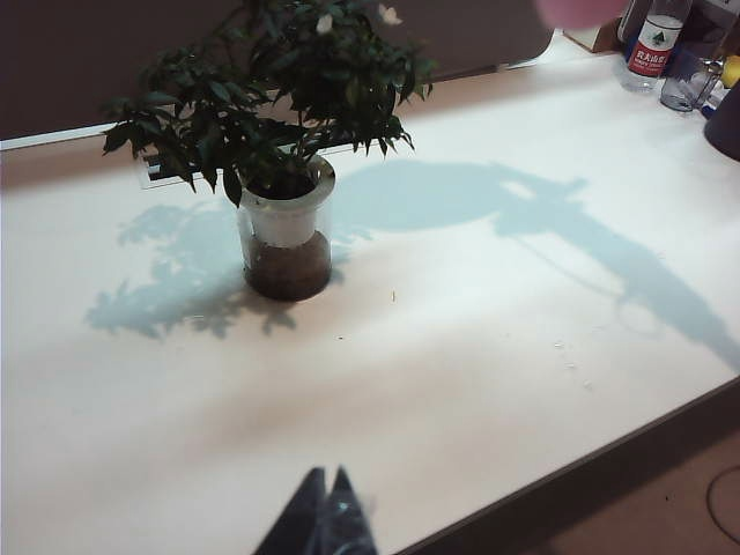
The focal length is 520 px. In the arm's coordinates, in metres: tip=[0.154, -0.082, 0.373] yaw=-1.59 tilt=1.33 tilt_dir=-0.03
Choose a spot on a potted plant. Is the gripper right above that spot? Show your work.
Potted plant: pixel (312, 52)
Where the gripper would land: below the image
Error right in the image ≈ -0.047 m
Error up in the image ≈ 0.390 m
Image right, in the arm's axes = (cos(yaw), sin(yaw)) = (cos(-1.59), sin(-1.59)) = (-0.019, -1.000)
Image up, in the arm's axes = (-sin(yaw), cos(yaw)) = (1.000, -0.019)
Move = error right × image right + error up × image up = -0.047 × (-0.019, -1.000) + 0.390 × (1.000, -0.019) = (0.391, 0.040) m
Target = tip + move = (0.154, -0.082) + (0.391, 0.040) = (0.545, -0.042) m
Length of the move = √(0.391² + 0.040²) = 0.393 m
Lined up (within 0.02 m)? 0.393 ≥ 0.02, so no
